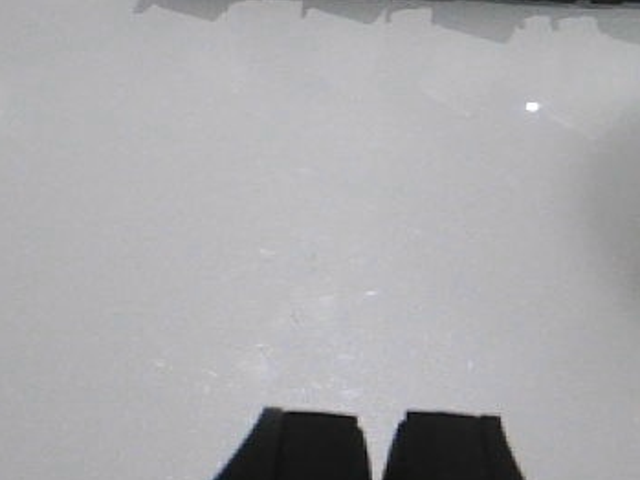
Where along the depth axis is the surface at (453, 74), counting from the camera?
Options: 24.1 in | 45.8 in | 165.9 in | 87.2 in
24.1 in
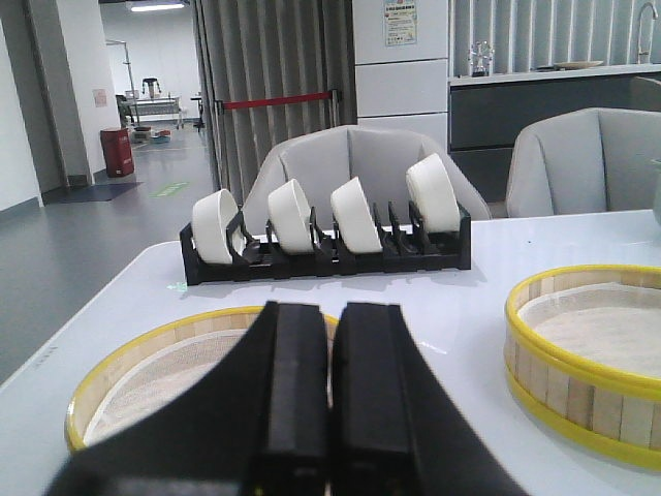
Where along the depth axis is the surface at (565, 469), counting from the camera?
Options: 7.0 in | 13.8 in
13.8 in
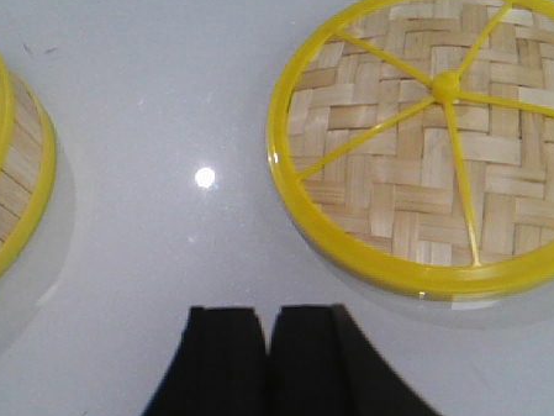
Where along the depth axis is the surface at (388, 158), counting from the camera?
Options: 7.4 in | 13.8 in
13.8 in
